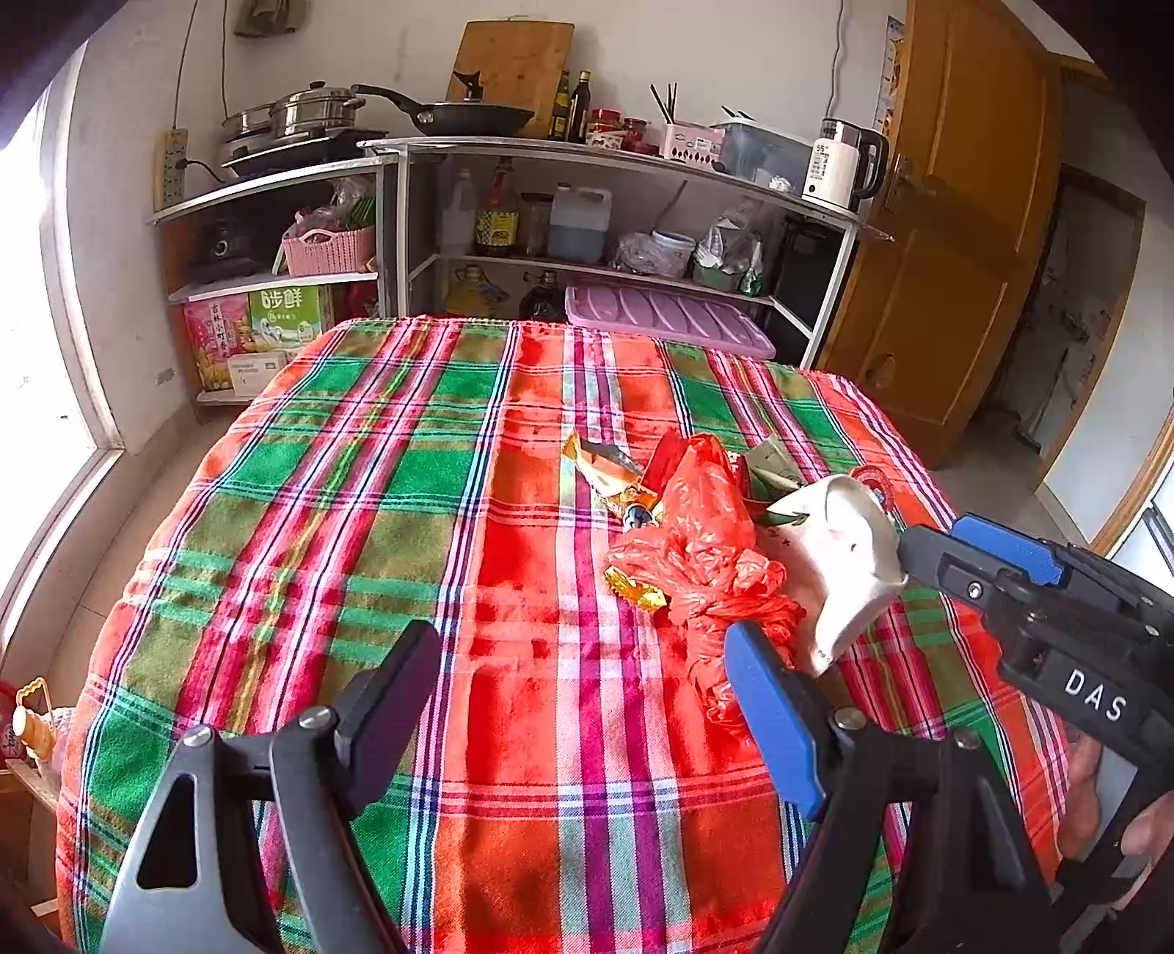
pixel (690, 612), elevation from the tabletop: 1.3 inches
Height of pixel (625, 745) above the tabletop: 0.0 inches
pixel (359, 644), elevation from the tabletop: 0.0 inches
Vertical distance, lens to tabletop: 6.4 inches
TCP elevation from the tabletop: 1.9 inches
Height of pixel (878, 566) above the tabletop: 3.1 inches
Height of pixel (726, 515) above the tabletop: 2.2 inches
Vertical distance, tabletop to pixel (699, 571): 1.7 inches
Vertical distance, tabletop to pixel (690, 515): 2.0 inches
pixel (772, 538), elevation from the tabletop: 2.1 inches
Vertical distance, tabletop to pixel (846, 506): 3.3 inches
